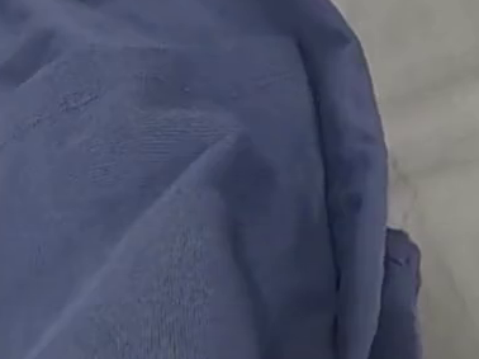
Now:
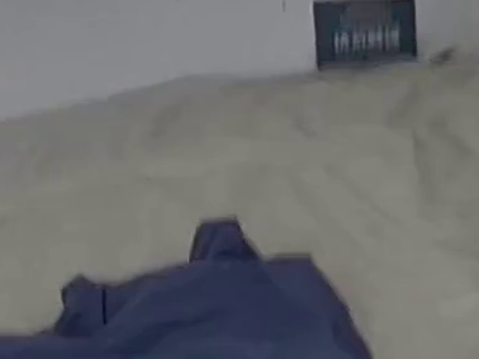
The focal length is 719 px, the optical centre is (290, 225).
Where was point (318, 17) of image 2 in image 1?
out of view
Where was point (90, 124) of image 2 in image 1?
out of view
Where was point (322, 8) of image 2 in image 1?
out of view
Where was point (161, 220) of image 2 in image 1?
out of view
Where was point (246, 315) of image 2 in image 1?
out of view
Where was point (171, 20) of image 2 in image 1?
out of view
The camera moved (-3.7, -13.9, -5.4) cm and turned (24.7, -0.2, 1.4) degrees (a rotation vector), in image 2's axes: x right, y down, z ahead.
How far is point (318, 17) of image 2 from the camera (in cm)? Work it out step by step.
Match in image 1: out of view, so can't triangulate
Estimated depth: about 118.0 cm
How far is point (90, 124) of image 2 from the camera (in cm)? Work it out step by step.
Match in image 1: out of view, so can't triangulate
Estimated depth: about 99.2 cm
